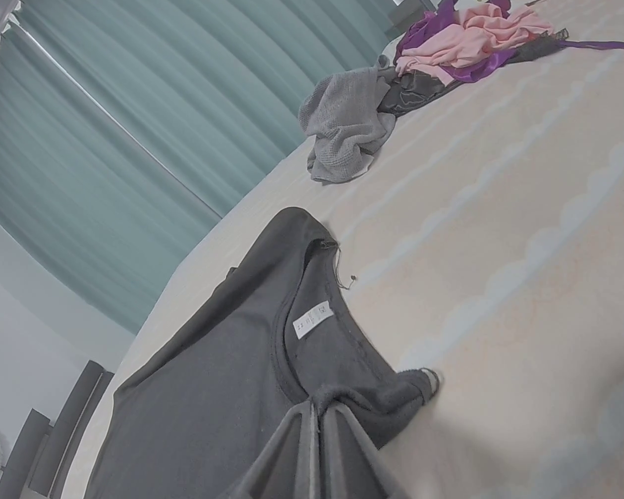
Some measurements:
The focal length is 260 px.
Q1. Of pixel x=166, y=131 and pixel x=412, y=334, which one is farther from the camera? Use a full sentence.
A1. Of pixel x=412, y=334 and pixel x=166, y=131, the more remote from the camera is pixel x=166, y=131.

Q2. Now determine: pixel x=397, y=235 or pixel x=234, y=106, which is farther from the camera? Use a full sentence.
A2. Of pixel x=397, y=235 and pixel x=234, y=106, the one with the larger depth is pixel x=234, y=106.

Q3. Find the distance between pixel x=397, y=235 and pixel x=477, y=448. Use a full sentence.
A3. The segment joining pixel x=397, y=235 and pixel x=477, y=448 has a length of 15.3 cm.

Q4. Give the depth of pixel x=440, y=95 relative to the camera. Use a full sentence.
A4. Pixel x=440, y=95 lies at roughly 34.5 cm from the camera.

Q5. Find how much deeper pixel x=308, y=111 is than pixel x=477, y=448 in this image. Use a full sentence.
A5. Relative to the camera, pixel x=308, y=111 is deeper than pixel x=477, y=448 by 33.9 cm.

